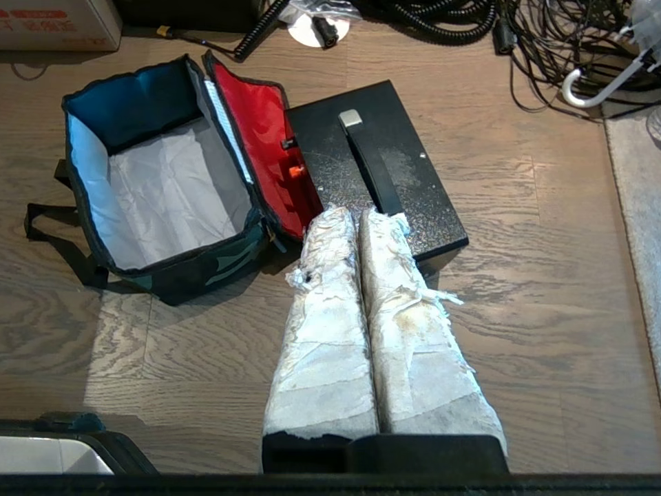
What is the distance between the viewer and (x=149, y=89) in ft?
2.164

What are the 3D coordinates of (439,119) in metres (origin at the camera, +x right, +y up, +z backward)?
(0.191, 0.228, -0.802)

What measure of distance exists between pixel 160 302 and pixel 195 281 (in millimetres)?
102

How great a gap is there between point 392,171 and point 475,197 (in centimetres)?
21.8

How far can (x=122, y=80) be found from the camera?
0.625 m

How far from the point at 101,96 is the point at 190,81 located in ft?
0.433

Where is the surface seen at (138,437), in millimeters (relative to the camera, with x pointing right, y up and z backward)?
(-276, -271, -624)

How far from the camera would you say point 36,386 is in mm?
641

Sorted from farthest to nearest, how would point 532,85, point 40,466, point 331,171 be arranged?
point 532,85, point 331,171, point 40,466

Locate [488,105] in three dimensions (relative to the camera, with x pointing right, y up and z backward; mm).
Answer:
(282, 256, -814)

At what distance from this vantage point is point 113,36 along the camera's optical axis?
806mm

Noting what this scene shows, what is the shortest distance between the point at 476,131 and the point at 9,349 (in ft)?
2.751

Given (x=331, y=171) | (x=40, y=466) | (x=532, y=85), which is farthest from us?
(x=532, y=85)

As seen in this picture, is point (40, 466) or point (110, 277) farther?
point (110, 277)

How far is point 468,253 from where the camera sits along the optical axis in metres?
0.724

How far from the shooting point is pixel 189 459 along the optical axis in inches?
24.30

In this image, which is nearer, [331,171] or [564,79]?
[331,171]

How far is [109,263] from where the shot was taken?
21.23 inches

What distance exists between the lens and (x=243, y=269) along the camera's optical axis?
682mm

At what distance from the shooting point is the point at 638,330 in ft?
2.293

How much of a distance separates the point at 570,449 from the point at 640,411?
0.410 feet

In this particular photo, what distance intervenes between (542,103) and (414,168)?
0.373 metres
